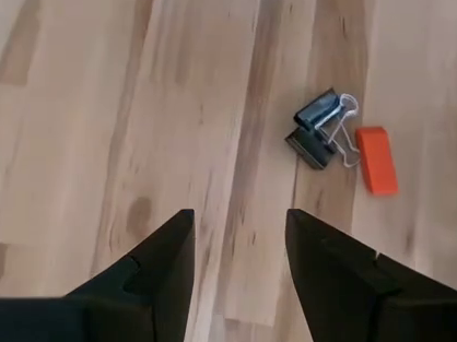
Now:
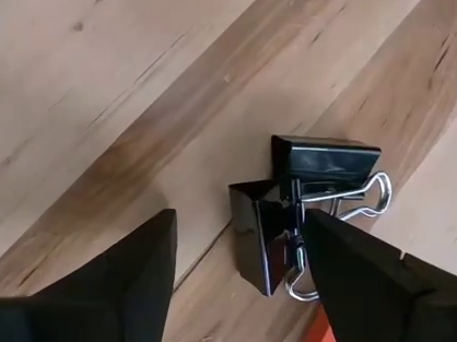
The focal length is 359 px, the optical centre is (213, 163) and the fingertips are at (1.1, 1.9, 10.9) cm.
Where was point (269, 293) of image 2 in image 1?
[326, 166]
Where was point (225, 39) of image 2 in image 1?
[250, 88]
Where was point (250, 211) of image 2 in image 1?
[296, 144]
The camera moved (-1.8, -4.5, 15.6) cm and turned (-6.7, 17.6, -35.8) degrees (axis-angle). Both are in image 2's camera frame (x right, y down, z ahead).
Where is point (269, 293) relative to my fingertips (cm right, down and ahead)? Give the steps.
Match in image 1: (326, 166)
Lens distortion: small
With the camera's turn undone = (326, 166) rotated by (6.7, -17.6, 35.8) degrees = (209, 157)
Disparity in y = 157 - 293 = -136 px
Pixels from centre = 157 - 163 = -6 px
Depth = (focal length * move down - pixels from centre * move ahead) / disparity = (359 * (-4.5) - (-6) * 15.6) / (-136) = (-1615.5 - (-93.6)) / (-136) = -1521.9 / (-136) = 11.2 cm
Right of the camera = (x - centre x) * depth / focal length = (269 - 213) * 11.2 / 359 = 1.7 cm
Down from the camera = (y - centre y) * depth / focal length = (293 - 163) * 11.2 / 359 = 4.1 cm
Offset = (right, down, depth) - fingertips = (1.7, 4.1, 11.2) - (1.1, 1.9, 10.9) = (0.6, 2.2, 0.3) cm
Between the fingers? no
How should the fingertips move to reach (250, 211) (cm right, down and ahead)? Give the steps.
Match in image 1: (296, 144)
Lens distortion: small
With the camera's turn undone = (296, 144) rotated by (6.7, -17.6, 35.8) degrees = (199, 123)
Disparity in y = 123 - 211 = -88 px
Pixels from centre = 123 - 163 = -40 px
Depth = (focal length * move down - pixels from centre * move ahead) / disparity = (359 * (-4.5) - (-40) * 15.6) / (-88) = (-1615.5 - (-624)) / (-88) = -991.5 / (-88) = 11.3 cm
Right of the camera = (x - centre x) * depth / focal length = (250 - 213) * 11.3 / 359 = 1.2 cm
Down from the camera = (y - centre y) * depth / focal length = (211 - 163) * 11.3 / 359 = 1.5 cm
Offset = (right, down, depth) - fingertips = (1.2, 1.5, 11.3) - (1.1, 1.9, 10.9) = (0.1, -0.4, 0.4) cm
Between the fingers? yes
